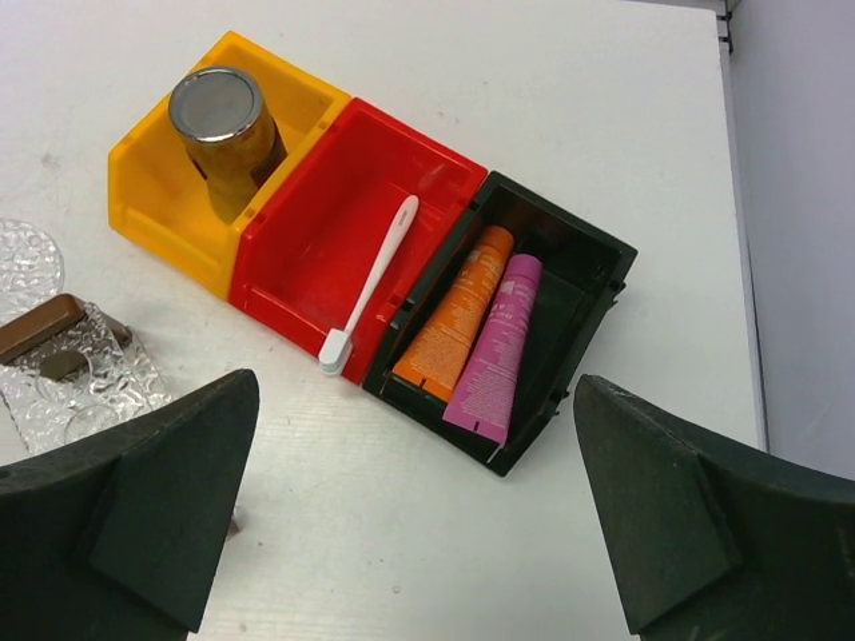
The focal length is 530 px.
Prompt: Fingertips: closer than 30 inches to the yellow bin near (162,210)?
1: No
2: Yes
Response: 2

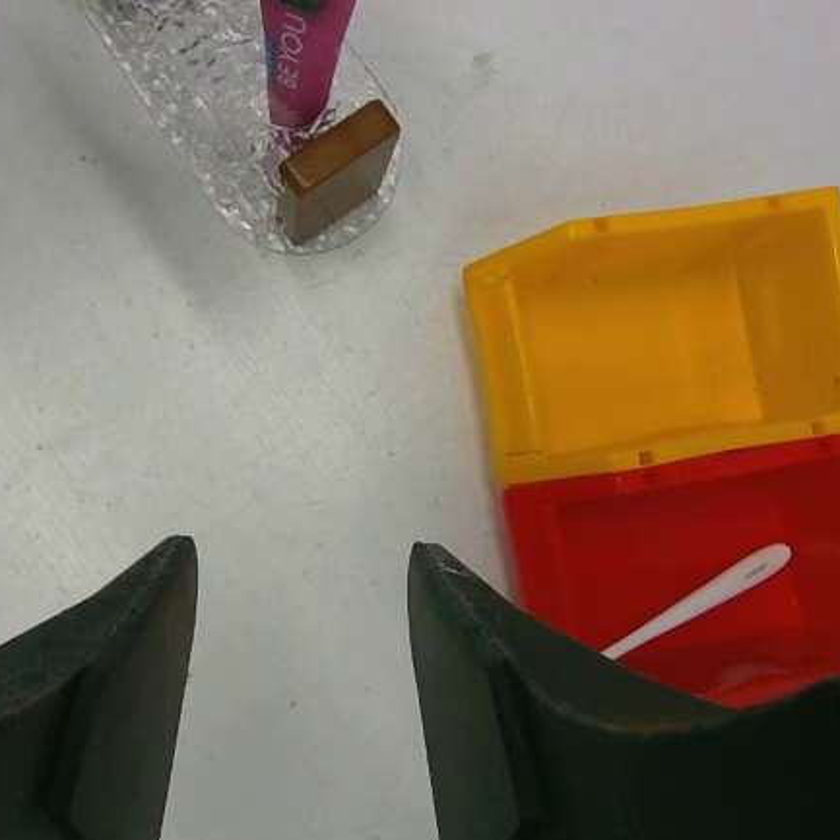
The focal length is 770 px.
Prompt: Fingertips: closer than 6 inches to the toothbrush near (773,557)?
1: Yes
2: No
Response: 2

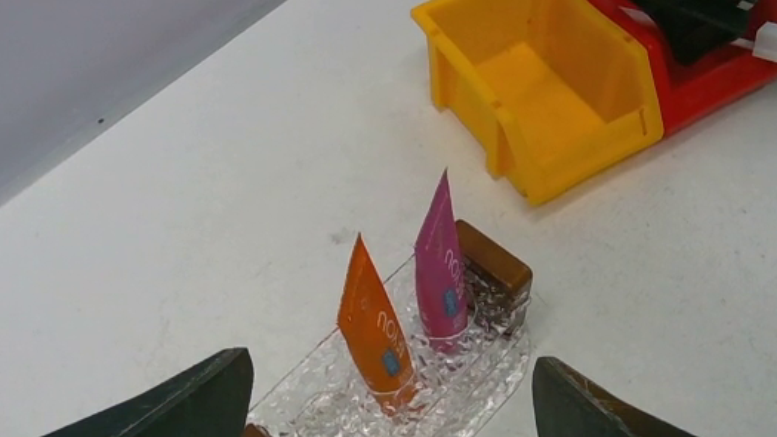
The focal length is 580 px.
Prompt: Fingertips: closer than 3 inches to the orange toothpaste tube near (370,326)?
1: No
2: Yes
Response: 1

